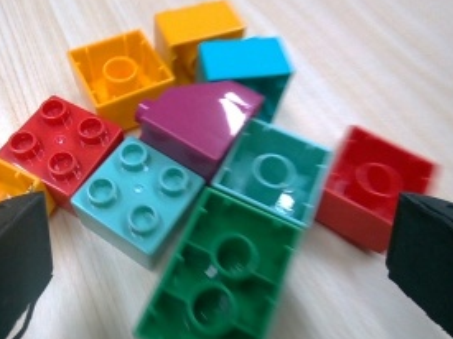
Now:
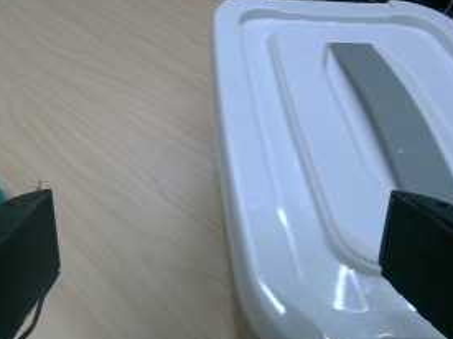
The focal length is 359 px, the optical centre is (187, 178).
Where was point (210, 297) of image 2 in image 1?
out of view
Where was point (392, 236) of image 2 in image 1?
on the gripper
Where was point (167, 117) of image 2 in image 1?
out of view
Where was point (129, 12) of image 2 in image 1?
out of view
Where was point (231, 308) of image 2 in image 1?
out of view
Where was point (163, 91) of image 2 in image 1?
out of view
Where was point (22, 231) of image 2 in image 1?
on the gripper
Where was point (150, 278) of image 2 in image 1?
out of view
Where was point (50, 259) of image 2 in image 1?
on the gripper
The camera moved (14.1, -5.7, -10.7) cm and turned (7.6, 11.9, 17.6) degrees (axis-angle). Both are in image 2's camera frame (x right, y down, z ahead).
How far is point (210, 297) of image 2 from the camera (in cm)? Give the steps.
Same point in image 1: out of view, so can't triangulate
Depth ≈ 25.1 cm
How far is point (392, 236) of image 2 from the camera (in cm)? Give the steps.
Same point in image 1: it moves with the camera, so can't triangulate
Depth ≈ 8.8 cm
